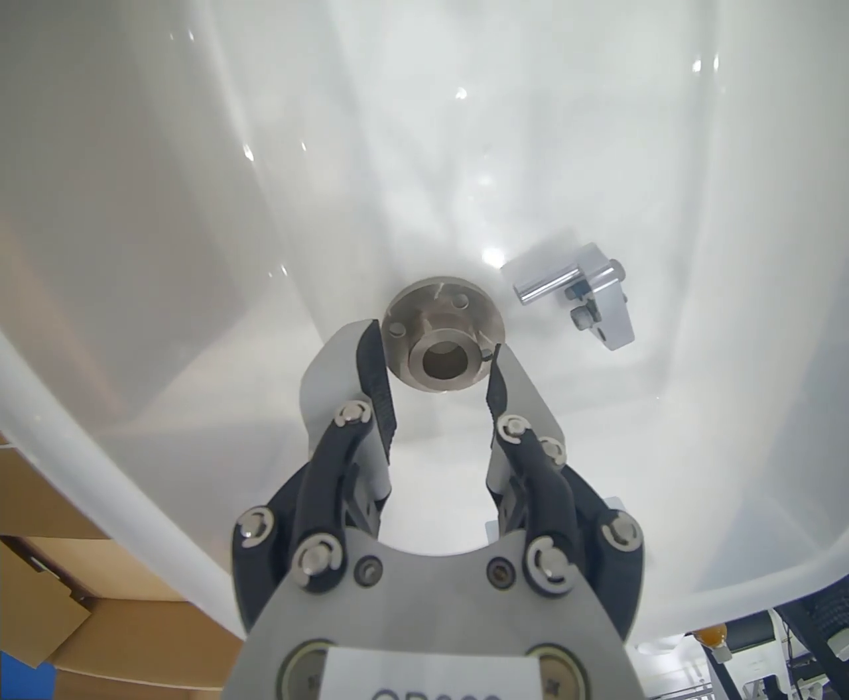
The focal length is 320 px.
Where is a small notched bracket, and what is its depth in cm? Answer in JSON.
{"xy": [587, 278], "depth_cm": 11.6}
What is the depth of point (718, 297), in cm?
14.0
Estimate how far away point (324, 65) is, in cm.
10.0
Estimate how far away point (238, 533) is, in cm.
7.0
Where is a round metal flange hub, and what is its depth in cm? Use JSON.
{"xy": [443, 329], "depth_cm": 12.9}
